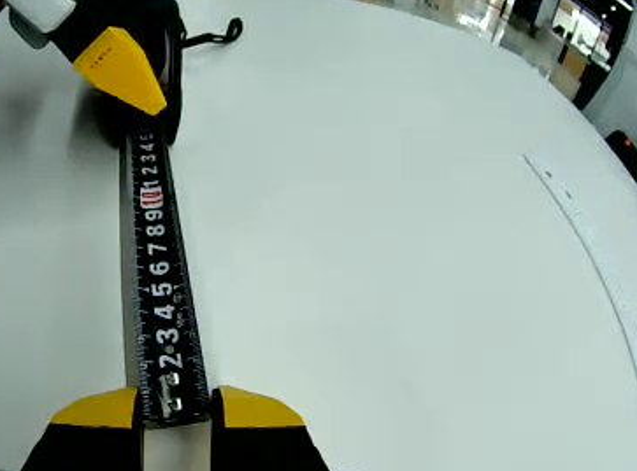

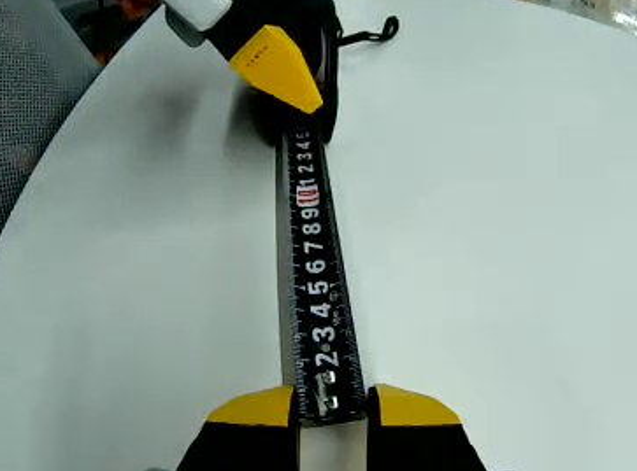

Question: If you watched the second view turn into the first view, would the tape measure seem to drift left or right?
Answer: left

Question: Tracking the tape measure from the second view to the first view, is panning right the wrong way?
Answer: yes

